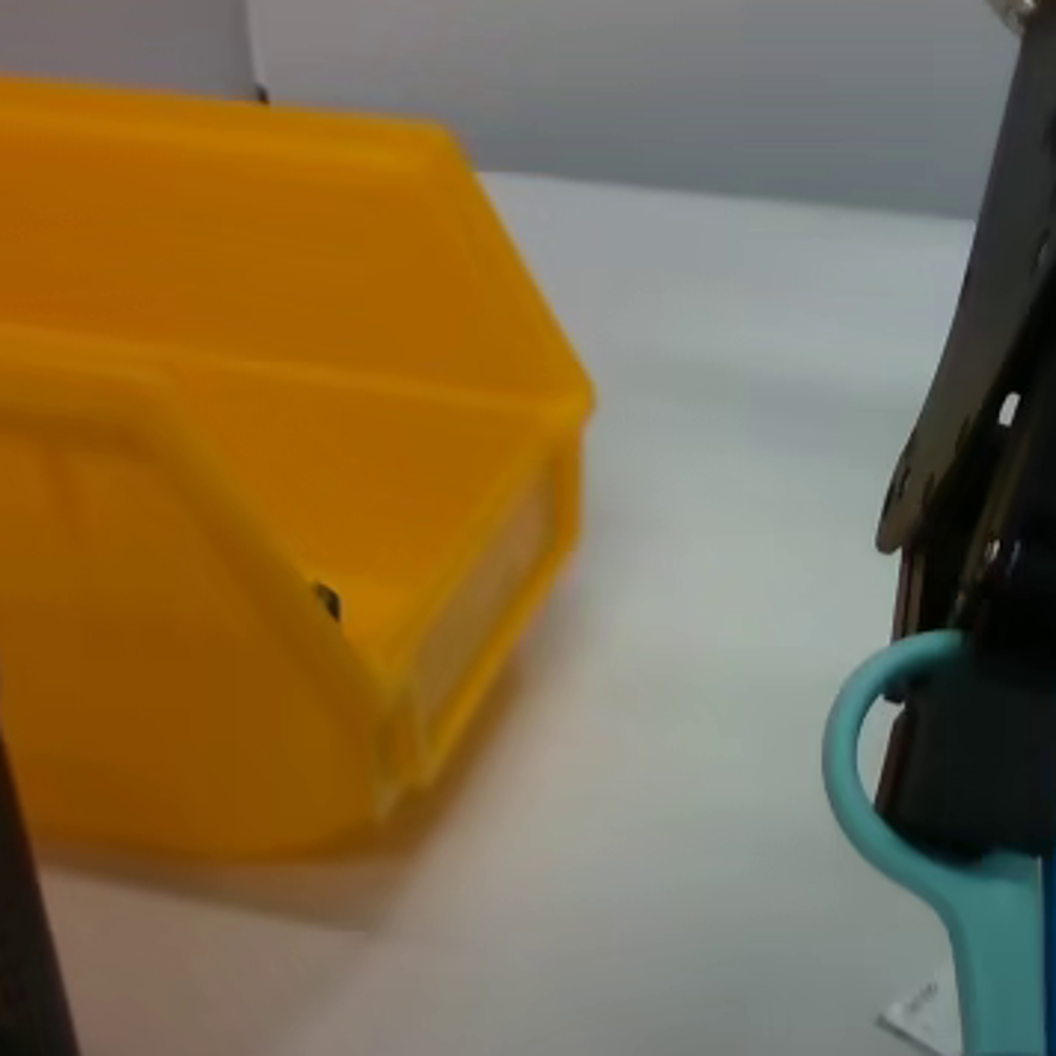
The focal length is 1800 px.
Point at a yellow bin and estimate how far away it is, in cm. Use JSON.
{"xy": [134, 315], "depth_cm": 45.0}
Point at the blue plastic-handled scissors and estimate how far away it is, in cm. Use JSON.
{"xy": [1045, 929], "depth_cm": 23.4}
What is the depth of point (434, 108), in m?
0.793
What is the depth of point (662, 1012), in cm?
35.8
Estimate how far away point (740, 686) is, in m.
0.453
